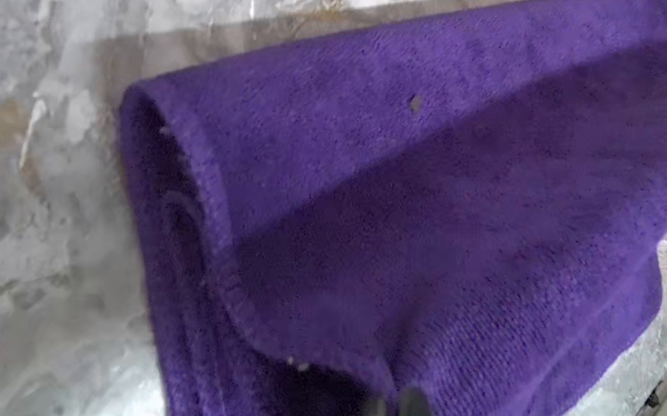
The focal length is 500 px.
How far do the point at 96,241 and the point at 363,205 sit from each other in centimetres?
7.3

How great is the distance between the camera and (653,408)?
1.069 ft

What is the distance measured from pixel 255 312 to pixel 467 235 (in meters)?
0.066

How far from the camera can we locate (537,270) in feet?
0.451

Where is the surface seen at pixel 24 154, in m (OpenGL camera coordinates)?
(-0.070, 0.013, -0.123)

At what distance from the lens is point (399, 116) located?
0.172 meters

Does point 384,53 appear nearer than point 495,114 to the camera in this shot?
Yes

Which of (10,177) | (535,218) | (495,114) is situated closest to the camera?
(10,177)

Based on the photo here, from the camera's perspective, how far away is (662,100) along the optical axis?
0.217 meters

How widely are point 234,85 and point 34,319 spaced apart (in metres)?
0.069

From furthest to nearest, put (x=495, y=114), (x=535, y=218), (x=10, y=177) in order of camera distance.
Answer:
(x=495, y=114) > (x=535, y=218) > (x=10, y=177)

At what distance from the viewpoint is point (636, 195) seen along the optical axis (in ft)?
0.535

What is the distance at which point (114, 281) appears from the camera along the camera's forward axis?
0.136 m

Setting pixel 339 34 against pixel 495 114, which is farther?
pixel 495 114

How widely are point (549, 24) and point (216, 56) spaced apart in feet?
0.511

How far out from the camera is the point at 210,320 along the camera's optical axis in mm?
146

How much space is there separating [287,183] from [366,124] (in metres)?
0.034

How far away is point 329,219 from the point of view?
15.5cm

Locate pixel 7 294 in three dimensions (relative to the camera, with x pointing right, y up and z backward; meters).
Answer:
(-0.071, -0.017, -0.125)

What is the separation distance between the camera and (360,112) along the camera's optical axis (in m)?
0.163

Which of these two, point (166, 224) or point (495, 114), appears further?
point (495, 114)

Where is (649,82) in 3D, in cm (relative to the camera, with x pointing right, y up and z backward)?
(16.3, 5.9, -23.4)

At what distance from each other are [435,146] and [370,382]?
9.3 centimetres
